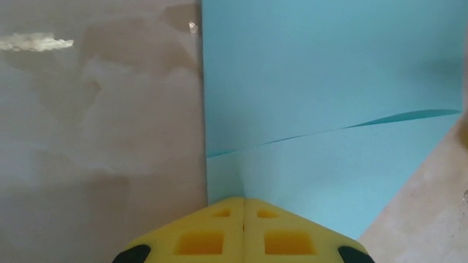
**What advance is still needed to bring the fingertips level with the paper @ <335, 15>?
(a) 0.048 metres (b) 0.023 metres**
b

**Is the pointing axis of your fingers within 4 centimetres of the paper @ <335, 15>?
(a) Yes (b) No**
b

